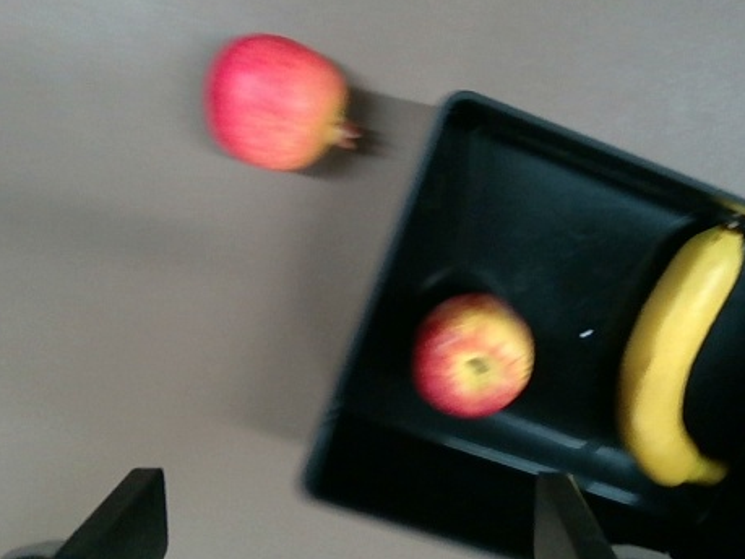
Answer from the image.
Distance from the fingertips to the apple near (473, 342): 21.7 centimeters.
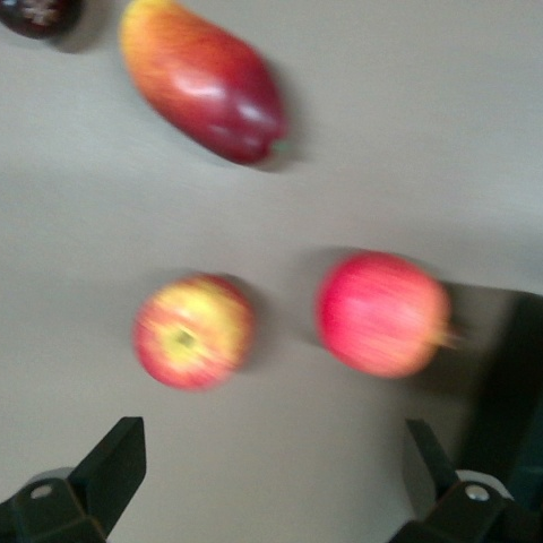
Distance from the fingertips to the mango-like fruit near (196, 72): 20.0 centimeters.
